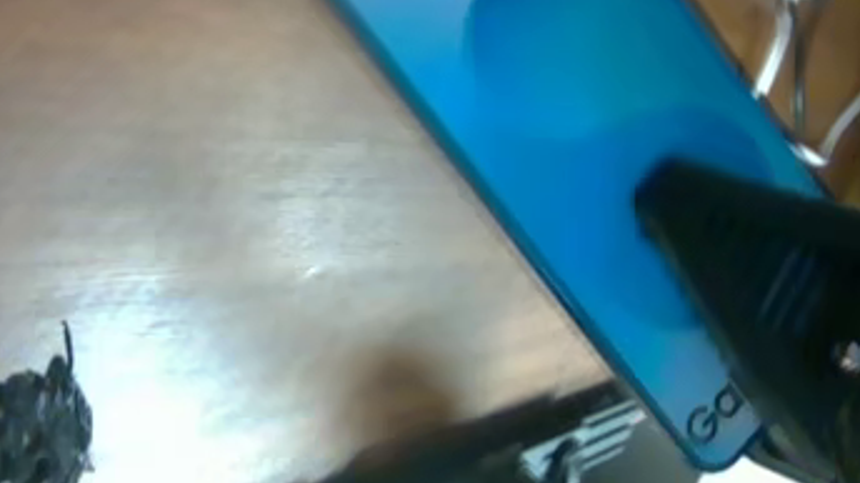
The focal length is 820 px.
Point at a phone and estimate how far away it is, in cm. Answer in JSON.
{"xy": [533, 31], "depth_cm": 19.3}
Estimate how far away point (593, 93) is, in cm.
19.8
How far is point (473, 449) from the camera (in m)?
0.53
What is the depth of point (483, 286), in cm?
47.4
